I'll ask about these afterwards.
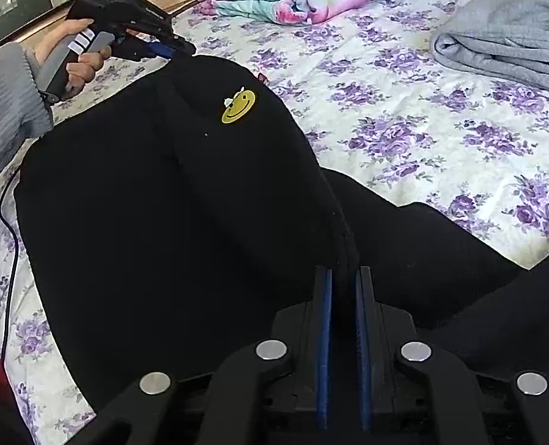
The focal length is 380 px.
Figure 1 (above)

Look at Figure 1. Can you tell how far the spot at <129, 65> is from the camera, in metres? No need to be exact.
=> About 0.63 m.
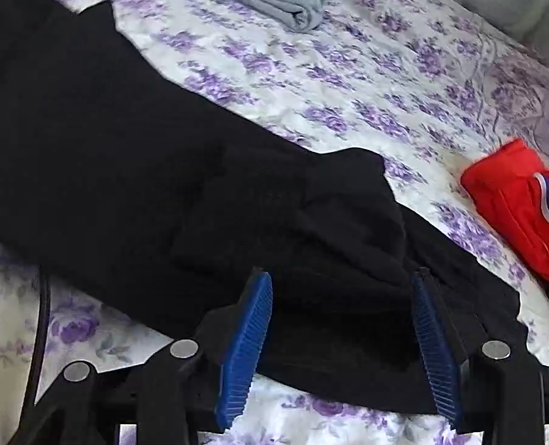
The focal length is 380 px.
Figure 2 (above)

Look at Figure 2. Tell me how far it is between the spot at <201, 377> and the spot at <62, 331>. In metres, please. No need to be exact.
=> About 0.08 m.
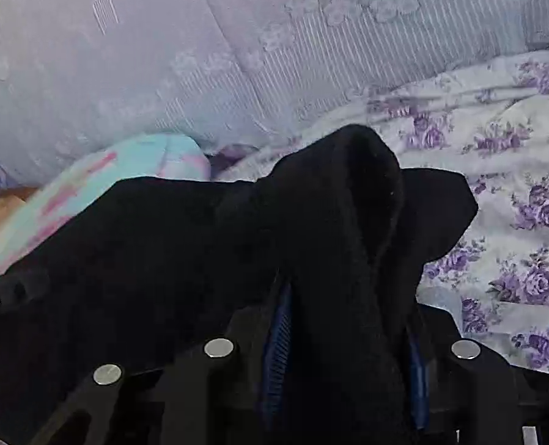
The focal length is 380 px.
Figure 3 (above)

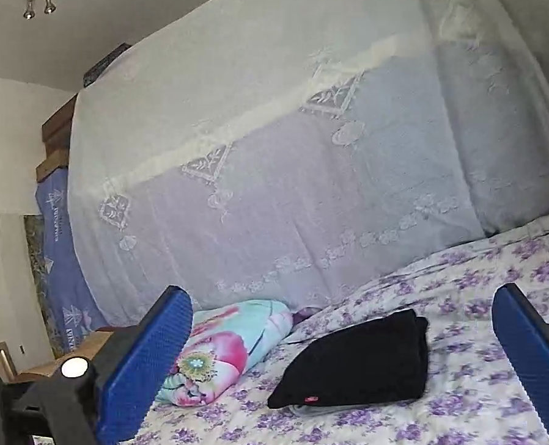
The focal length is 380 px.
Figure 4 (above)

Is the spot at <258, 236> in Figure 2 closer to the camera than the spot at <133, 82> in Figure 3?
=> Yes.
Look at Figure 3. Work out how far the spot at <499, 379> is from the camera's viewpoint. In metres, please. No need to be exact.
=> About 0.07 m.
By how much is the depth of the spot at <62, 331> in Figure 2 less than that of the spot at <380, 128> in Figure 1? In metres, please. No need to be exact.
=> 0.21 m.
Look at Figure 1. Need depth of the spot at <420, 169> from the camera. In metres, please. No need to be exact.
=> About 0.27 m.
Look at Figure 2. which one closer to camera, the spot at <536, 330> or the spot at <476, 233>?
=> The spot at <536, 330>.
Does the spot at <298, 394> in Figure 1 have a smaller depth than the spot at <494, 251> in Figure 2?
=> Yes.
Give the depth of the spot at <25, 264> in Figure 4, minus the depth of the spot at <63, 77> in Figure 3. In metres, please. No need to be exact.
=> 1.15 m.
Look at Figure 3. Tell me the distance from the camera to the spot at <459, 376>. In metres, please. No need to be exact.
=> About 0.07 m.
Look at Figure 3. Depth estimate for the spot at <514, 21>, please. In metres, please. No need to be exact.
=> About 0.26 m.
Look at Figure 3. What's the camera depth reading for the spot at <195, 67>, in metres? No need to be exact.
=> About 0.52 m.
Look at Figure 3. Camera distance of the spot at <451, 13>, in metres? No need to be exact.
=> About 0.29 m.
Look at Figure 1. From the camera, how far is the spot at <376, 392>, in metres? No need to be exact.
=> About 0.07 m.
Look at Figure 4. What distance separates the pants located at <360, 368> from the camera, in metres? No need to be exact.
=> About 0.61 m.
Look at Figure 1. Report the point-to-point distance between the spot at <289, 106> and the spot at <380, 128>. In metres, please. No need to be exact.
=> About 0.11 m.
